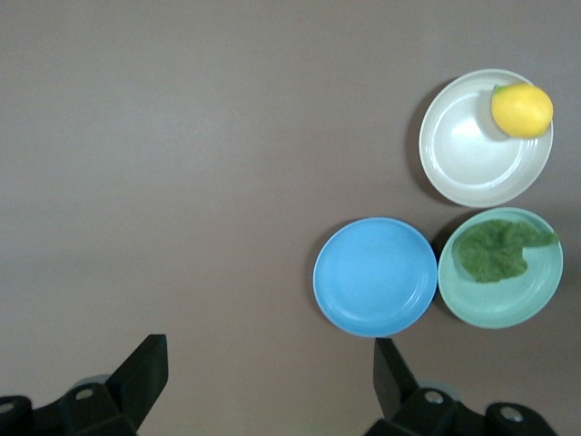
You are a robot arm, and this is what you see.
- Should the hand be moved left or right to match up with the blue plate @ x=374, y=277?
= right
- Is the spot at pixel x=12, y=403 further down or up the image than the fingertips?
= down
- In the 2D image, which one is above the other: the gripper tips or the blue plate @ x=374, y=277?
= the blue plate @ x=374, y=277
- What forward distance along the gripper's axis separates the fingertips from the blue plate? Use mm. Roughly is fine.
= 407
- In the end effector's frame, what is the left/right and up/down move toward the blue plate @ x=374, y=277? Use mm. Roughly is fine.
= right 142, down 64
